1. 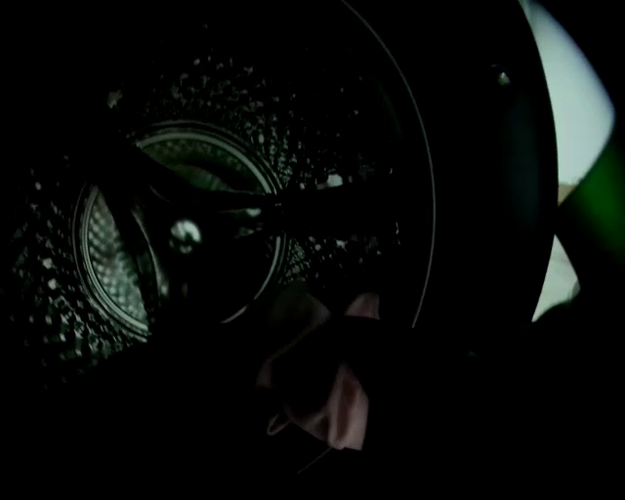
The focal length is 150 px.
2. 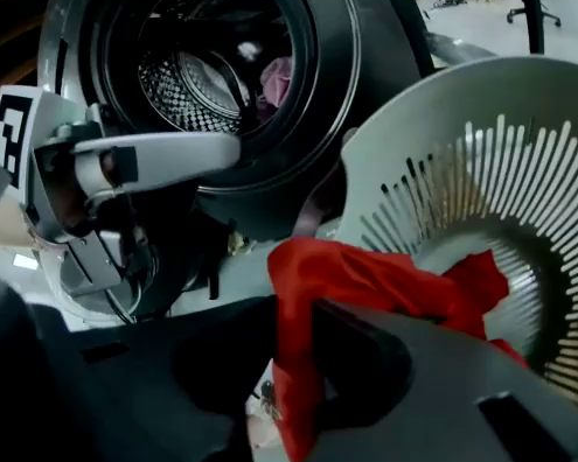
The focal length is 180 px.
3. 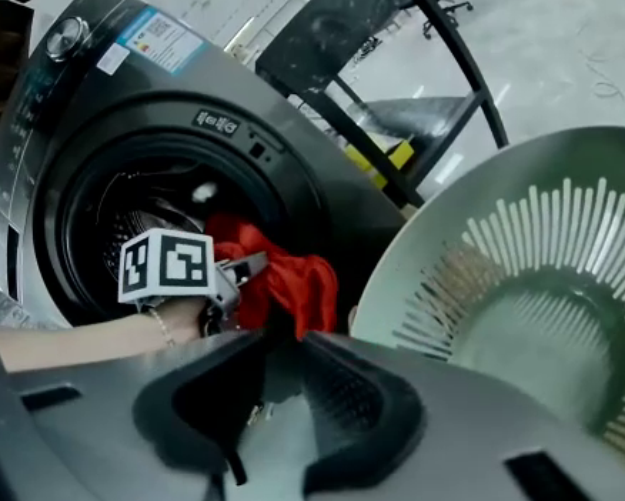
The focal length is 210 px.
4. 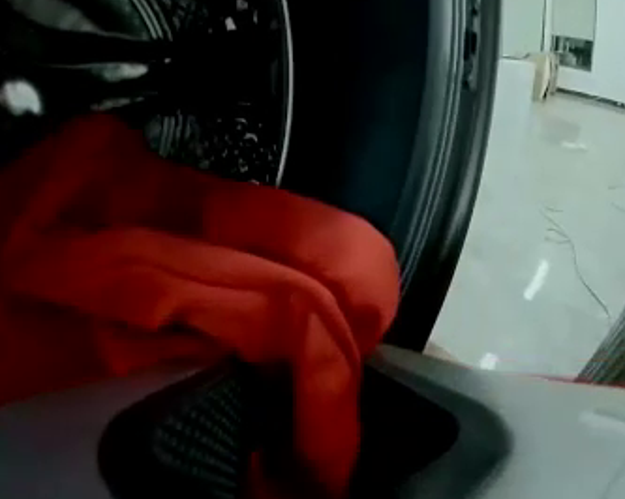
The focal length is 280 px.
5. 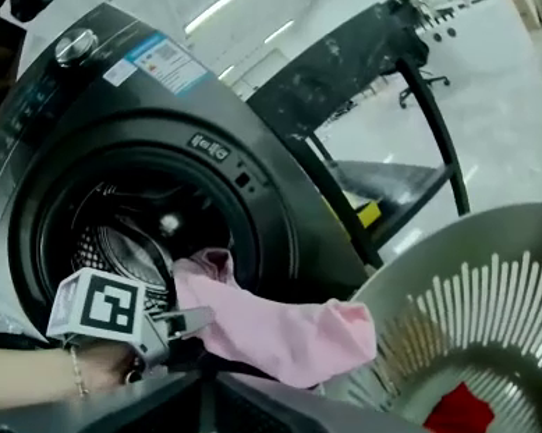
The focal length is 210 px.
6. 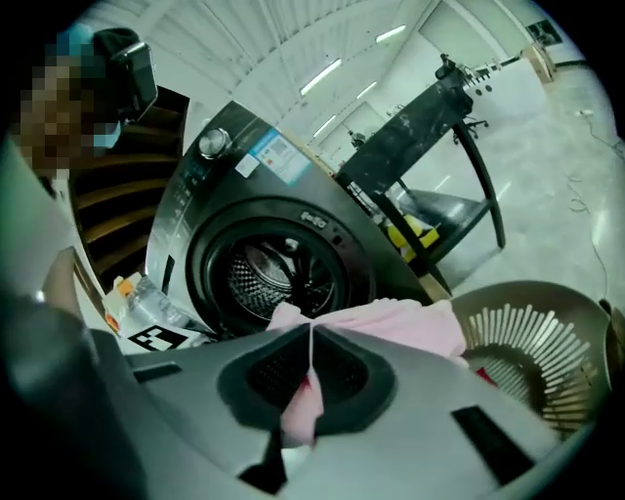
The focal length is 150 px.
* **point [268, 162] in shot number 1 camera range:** 33.0 centimeters
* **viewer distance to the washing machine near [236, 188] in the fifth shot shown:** 31.1 centimeters
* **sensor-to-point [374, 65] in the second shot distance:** 17.7 centimeters
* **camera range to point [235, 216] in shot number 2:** 49.5 centimeters
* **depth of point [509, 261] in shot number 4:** 101.9 centimeters
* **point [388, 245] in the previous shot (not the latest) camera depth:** 65.6 centimeters
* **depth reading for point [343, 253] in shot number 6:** 31.8 centimeters
